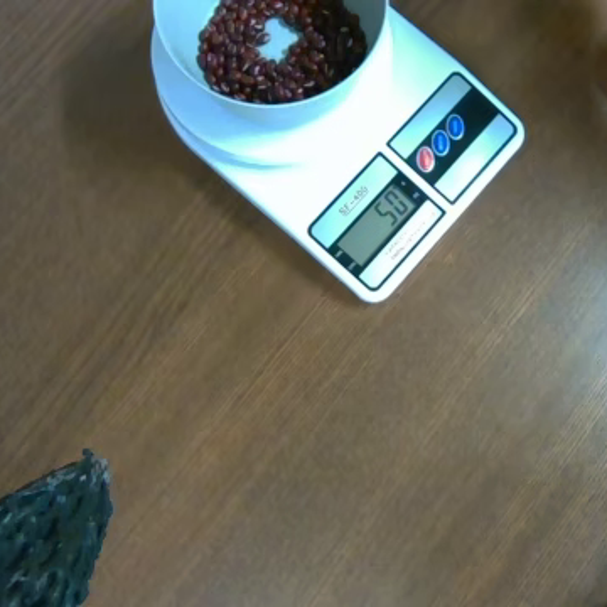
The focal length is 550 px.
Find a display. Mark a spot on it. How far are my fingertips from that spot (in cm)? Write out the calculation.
Where the fingertips would meet: at (367, 498), depth ≈ 9.5 cm
Display: at (393, 208), depth ≈ 33.3 cm
Forward = object depth - fingertip depth = 33.3 - 9.5 = 23.8 cm
Right of the fingertips ≈ 1.3 cm
Down from the fingertips ≈ -9.2 cm
Straight-line distance = √(forward² + right² + down²) = √(23.8² + 1.3² + (-9.2)²) = 25.5 cm
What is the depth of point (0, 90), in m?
0.35
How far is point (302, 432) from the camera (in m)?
0.33
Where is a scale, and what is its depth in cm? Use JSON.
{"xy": [363, 177], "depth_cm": 33.2}
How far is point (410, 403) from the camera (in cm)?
33.4
